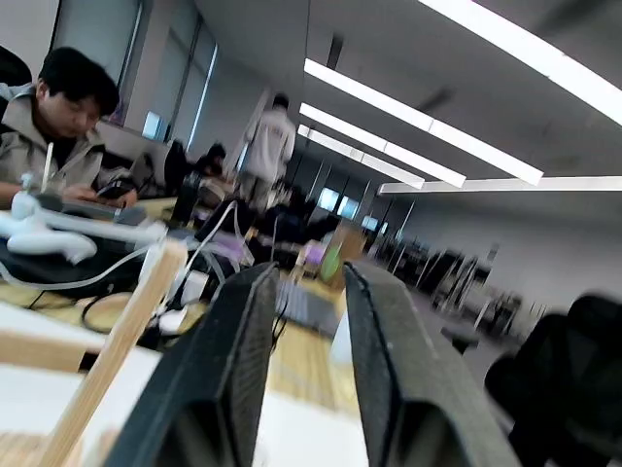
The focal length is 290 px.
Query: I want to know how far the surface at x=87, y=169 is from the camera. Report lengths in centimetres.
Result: 110.6 centimetres or so.
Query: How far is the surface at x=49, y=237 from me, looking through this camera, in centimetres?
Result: Looks like 55.9 centimetres.
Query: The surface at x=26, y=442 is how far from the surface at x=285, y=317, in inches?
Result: My estimate is 22.8 inches.
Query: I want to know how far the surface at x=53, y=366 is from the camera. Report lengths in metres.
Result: Roughly 0.232 metres from the viewpoint.
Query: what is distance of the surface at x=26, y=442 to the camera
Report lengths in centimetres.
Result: 25.6 centimetres or so.
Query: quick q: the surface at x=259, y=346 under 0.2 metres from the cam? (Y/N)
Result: Y
